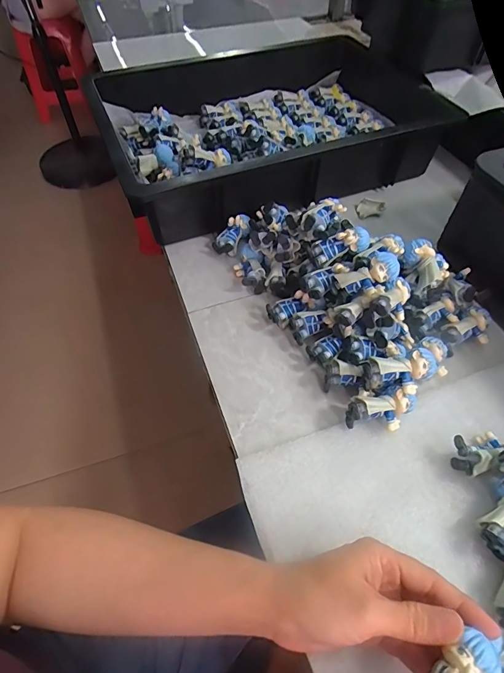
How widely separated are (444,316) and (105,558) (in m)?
0.371

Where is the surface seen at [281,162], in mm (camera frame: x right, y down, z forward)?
(34, -200, 451)

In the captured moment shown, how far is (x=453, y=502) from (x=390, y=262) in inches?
8.15

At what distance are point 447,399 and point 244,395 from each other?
191mm

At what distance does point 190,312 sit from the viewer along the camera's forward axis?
43.0 cm

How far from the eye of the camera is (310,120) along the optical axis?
632mm

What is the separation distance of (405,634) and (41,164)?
240.8cm

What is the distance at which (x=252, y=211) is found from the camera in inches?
19.76

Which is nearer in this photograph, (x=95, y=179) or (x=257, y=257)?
(x=257, y=257)

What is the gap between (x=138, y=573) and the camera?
0.261 meters

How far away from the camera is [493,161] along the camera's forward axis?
15.47 inches

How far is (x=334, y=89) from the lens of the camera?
0.690 meters

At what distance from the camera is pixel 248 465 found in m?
0.325

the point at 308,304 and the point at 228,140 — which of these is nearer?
the point at 308,304

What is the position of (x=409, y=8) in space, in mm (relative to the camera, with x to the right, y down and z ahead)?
(223, -463, 552)

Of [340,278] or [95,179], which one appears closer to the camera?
[340,278]

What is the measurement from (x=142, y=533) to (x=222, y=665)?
0.258m

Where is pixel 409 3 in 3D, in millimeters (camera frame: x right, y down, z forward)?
(220, -467, 549)

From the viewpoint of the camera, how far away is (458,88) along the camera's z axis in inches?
21.92

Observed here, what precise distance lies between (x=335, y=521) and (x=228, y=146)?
486mm

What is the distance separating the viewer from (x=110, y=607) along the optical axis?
0.257 meters

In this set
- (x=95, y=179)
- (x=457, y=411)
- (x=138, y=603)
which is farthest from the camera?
(x=95, y=179)

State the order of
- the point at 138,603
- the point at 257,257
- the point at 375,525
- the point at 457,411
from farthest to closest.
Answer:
the point at 257,257
the point at 457,411
the point at 375,525
the point at 138,603
